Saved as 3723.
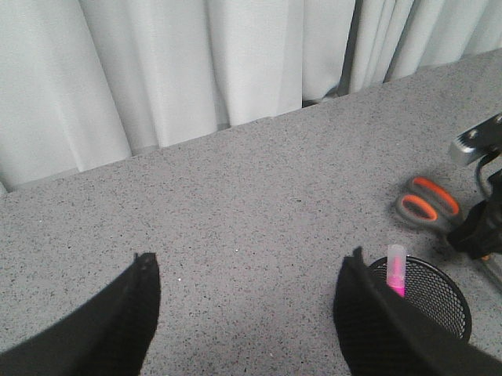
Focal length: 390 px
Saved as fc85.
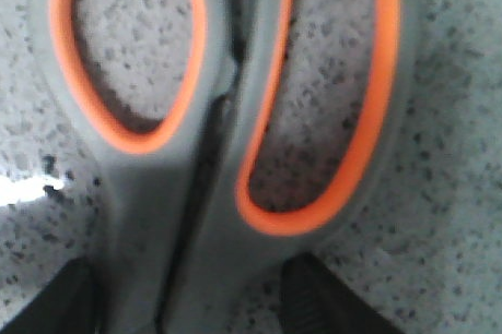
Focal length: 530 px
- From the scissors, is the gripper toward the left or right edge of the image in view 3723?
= left
